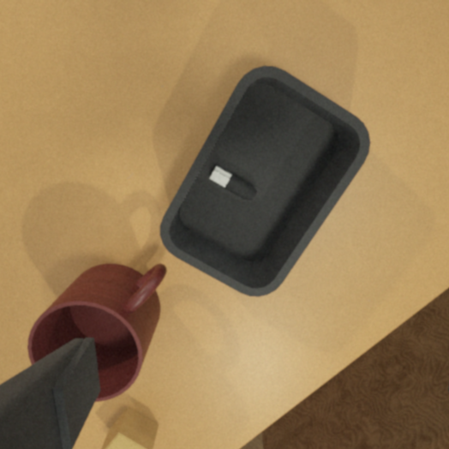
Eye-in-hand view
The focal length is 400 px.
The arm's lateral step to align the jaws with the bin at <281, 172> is 1.1in right.
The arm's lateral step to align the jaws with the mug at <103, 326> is 5.4in left.
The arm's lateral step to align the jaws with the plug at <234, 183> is 0.4in left.
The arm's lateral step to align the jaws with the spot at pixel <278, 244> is 1.1in right.
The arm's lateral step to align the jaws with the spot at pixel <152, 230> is 3.4in left.
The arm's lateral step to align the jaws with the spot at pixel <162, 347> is 3.2in left.
